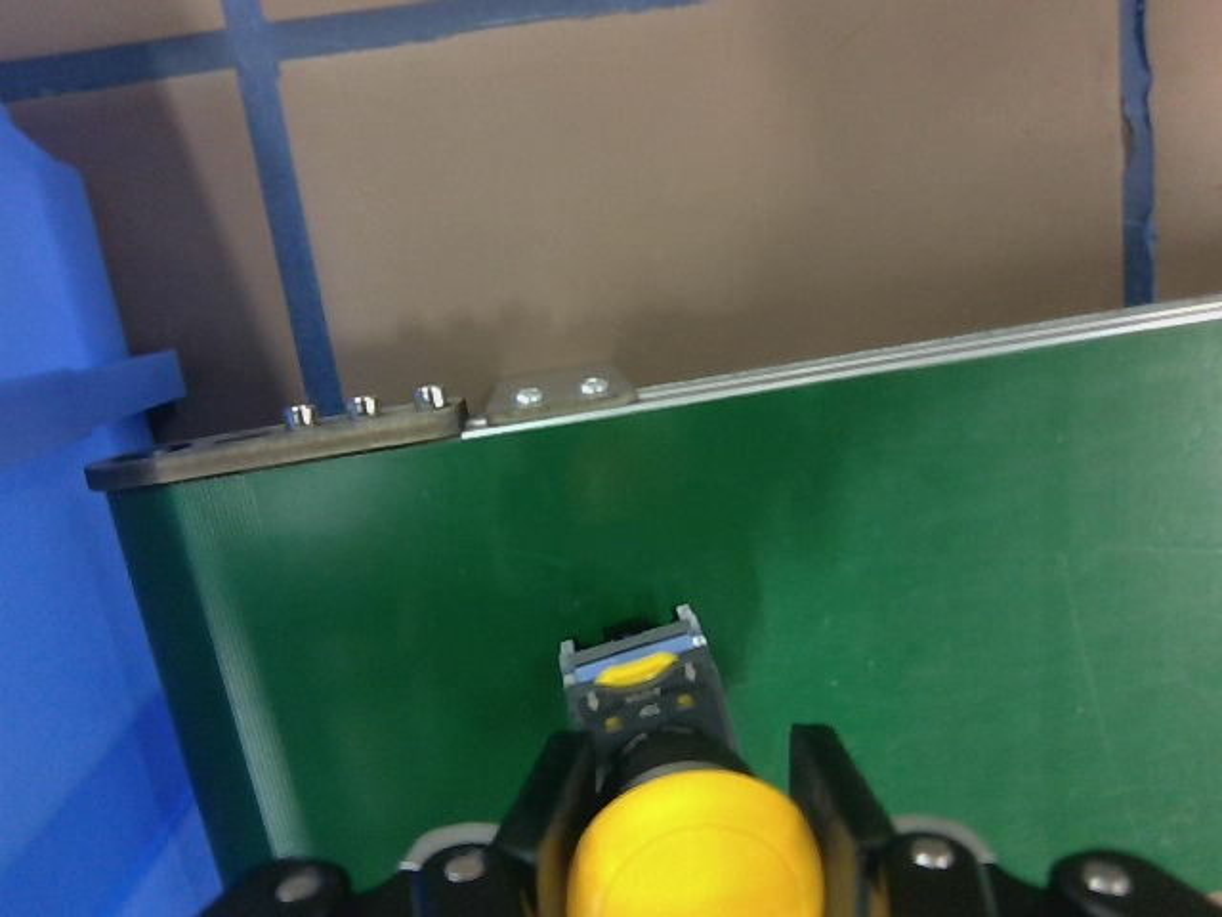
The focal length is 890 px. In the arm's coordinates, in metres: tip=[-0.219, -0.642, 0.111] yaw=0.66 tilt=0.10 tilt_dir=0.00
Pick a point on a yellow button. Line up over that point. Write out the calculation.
Yellow button: at (697, 841)
Where the gripper would land: (657, 680)
Offset right in the picture ≈ -0.003 m
Offset up in the picture ≈ 0.011 m, ignoring height (the point only appears below the landing spot because of the viewpoint)
Picture right, in the arm's axes = (cos(yaw), sin(yaw)) = (cos(0.66), sin(0.66)) = (0.790, 0.613)
Picture up, in the arm's axes = (-sin(yaw), cos(yaw)) = (-0.613, 0.790)
Move = offset right × picture right + offset up × picture up = -0.003 × (0.790, 0.613) + 0.011 × (-0.613, 0.790) = (-0.009, 0.007) m
New position = tip + move = (-0.219, -0.642) + (-0.009, 0.007) = (-0.228, -0.635) m
Length of the move = √((-0.009)² + 0.007²) = 0.011 m
Lined up before moving (within 0.02 m)? 0.011 < 0.02, so yes
